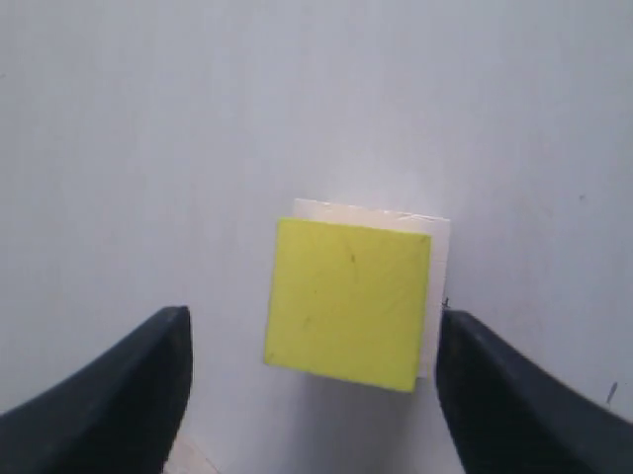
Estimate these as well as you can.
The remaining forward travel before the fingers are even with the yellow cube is 6.4 cm.
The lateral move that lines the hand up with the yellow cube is 1.1 cm right.
